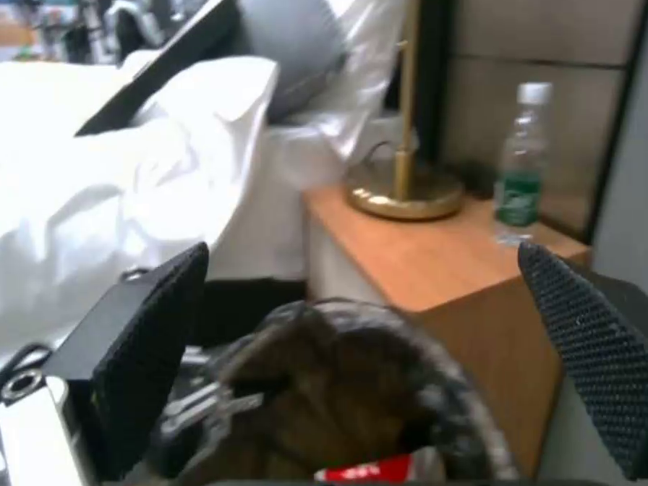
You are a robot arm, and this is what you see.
<question>What's the distance from my viewpoint to the spot at (494, 342), in cm? Number only.</question>
<answer>46.6</answer>
<question>Depth-wise, which is further back, the spot at (167, 112) or the spot at (291, 244)?</question>
<answer>spot at (291, 244)</answer>
<question>Which sits closer to the camera, the spot at (248, 292) or the spot at (300, 17), in this frame?</question>
<answer>spot at (300, 17)</answer>
<question>What's the depth of the spot at (335, 56) in this frame, in cm? Number only.</question>
<answer>61.4</answer>
<question>What's the as-the-crow-flies distance from the spot at (291, 244) to the spot at (335, 56), in cm? Number only.</question>
<answer>27.3</answer>
<question>Is the spot at (296, 105) nearer than 30 cm to the camera or not?</question>
<answer>No.</answer>
